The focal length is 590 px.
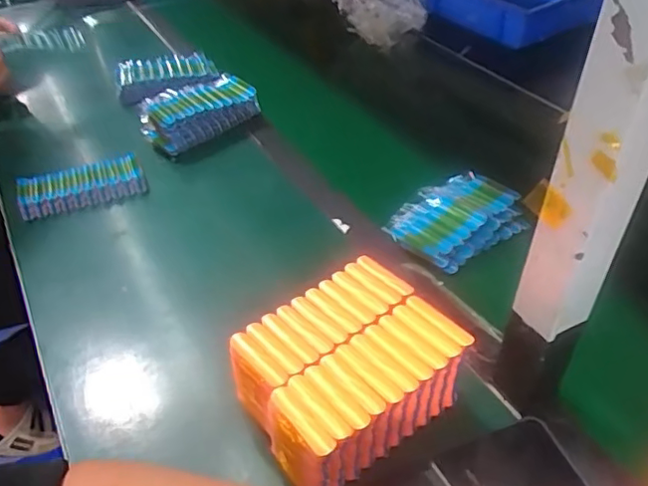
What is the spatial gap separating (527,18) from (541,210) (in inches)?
32.09

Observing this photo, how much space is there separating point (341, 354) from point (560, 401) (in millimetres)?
205

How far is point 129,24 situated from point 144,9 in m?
0.070

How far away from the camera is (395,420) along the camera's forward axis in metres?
0.459

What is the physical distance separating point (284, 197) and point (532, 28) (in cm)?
63.9

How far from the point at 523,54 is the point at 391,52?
24.7 centimetres

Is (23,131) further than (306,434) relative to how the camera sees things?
Yes

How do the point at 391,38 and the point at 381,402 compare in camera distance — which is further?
the point at 391,38

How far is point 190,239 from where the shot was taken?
0.780 m

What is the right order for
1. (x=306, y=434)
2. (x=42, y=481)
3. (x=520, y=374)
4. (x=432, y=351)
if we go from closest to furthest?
(x=42, y=481), (x=306, y=434), (x=432, y=351), (x=520, y=374)

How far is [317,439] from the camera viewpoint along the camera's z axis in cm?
40.1

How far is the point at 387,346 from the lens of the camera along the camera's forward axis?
1.519 ft

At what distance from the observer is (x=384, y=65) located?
1.187 metres

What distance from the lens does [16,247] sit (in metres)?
0.736

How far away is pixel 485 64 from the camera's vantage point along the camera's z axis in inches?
43.97

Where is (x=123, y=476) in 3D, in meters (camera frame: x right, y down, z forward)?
(-0.126, 0.147, 0.370)

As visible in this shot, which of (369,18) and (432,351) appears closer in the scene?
(432,351)

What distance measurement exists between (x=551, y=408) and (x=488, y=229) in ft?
0.761

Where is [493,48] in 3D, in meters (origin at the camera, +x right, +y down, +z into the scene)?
(0.318, -0.366, 1.105)

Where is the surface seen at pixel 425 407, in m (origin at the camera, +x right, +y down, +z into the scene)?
(0.083, 0.135, 0.480)

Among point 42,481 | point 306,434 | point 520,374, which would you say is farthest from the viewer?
point 520,374

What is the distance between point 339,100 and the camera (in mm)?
1225

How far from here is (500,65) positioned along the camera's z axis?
1.110 m
